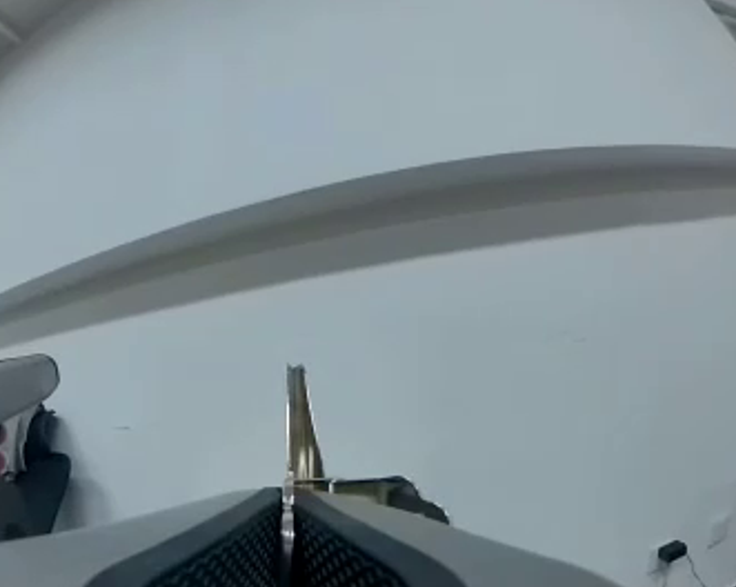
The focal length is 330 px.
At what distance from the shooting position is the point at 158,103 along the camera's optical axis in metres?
0.84

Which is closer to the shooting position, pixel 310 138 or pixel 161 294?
pixel 310 138

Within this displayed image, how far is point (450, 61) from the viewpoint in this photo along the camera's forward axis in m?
0.82

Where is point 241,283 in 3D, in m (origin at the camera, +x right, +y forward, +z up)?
(-0.346, 0.884, 0.033)

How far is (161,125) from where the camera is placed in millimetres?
823

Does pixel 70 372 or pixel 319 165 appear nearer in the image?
pixel 319 165

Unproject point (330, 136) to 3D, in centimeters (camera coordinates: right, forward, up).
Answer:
(-8.0, 78.1, 37.7)

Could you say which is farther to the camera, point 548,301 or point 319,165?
point 548,301

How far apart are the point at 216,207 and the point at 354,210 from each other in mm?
359

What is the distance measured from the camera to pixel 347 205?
88.2 cm

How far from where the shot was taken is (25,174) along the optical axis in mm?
842

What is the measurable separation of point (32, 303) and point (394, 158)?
4.522ft

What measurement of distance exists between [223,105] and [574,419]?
1.24m

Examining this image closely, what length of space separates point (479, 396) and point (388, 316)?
0.30m

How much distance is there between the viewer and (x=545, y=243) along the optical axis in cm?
88.3

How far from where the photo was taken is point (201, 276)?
2.926 feet

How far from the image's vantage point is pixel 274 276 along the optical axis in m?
0.88

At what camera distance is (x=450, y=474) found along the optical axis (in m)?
0.78

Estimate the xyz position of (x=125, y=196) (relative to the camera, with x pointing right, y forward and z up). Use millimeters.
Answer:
(-660, 780, 295)

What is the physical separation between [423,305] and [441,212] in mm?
255

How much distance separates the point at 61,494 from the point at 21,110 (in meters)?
1.62
